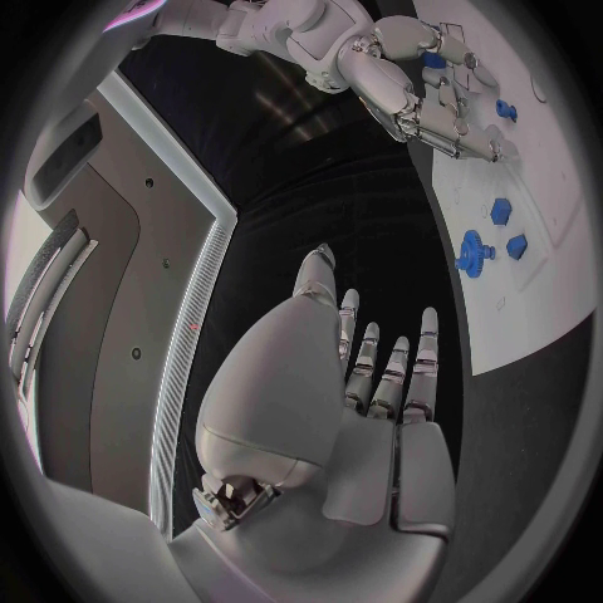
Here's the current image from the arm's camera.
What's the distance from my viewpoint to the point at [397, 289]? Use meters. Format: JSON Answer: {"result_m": 0.64}
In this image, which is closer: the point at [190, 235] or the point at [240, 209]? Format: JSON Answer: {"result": "point at [190, 235]"}
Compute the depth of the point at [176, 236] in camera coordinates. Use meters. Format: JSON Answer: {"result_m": 1.24}
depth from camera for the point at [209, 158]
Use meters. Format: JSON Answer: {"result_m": 1.27}
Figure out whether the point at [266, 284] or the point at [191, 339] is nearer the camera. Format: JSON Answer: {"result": "point at [266, 284]"}
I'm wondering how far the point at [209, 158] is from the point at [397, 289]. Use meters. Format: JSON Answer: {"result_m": 1.80}
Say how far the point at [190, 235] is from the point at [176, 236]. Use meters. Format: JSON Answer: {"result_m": 0.14}
